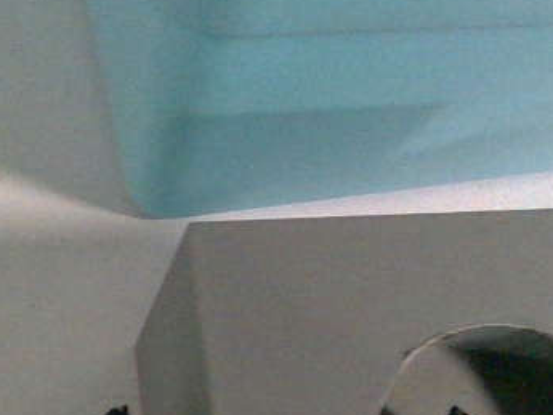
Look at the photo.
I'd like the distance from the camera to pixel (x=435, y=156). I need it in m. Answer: 0.176 m
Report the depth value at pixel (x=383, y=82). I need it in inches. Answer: 4.9 in
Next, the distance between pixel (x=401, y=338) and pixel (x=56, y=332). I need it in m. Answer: 0.096 m
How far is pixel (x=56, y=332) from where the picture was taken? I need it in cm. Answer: 15.5 cm
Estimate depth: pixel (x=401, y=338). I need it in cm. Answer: 9.4 cm
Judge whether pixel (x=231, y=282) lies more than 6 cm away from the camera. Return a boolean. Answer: True
